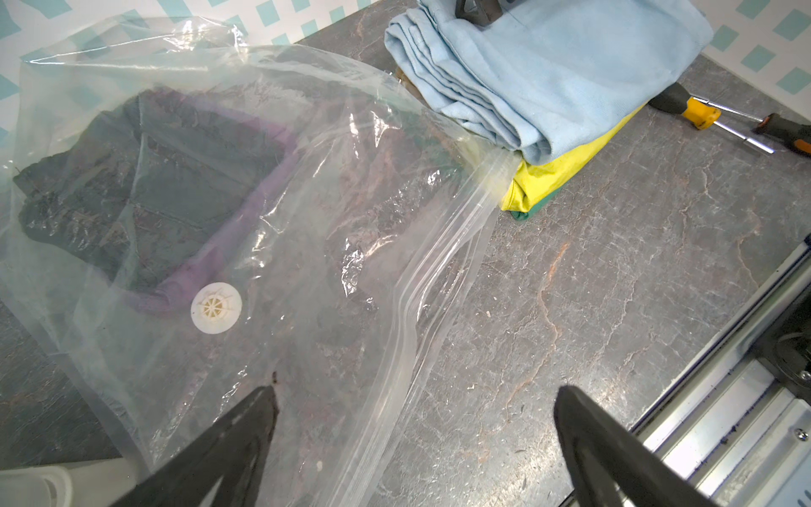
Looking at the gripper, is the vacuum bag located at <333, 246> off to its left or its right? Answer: For the vacuum bag located at <333, 246>, it's left.
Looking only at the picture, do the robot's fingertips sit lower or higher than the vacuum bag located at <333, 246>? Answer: The robot's fingertips are lower in the picture.
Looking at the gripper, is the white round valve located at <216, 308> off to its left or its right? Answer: For the white round valve located at <216, 308>, it's left.
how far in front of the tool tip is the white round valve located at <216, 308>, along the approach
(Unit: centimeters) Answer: Around 20.5 cm forward.
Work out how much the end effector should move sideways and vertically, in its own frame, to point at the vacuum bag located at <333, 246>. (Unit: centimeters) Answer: The in-plane displacement from the gripper axis to the vacuum bag located at <333, 246> amounts to 9.5 cm left and 7.4 cm down.
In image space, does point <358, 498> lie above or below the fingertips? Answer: Point <358, 498> appears below the fingertips in the camera image.
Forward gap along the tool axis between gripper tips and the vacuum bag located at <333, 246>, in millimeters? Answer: Roughly 258 mm ahead of the tips.
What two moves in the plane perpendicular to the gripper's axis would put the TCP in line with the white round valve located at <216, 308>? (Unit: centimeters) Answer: The in-plane displacement from the gripper axis to the white round valve located at <216, 308> amounts to 22.7 cm left and 12.4 cm down.
